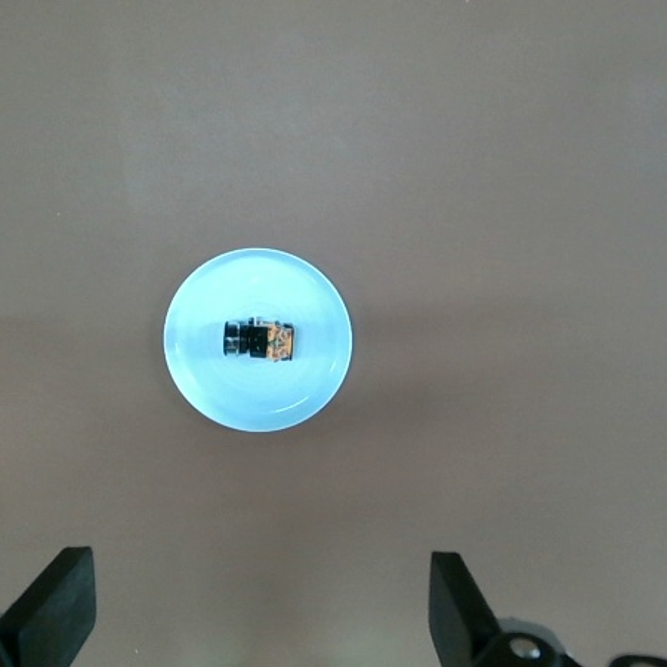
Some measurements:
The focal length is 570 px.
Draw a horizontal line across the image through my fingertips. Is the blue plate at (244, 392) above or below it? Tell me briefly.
The blue plate at (244, 392) appears above the fingertips in the image.
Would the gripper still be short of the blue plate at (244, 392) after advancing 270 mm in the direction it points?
Yes.
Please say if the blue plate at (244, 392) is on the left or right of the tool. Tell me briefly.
My answer: left.
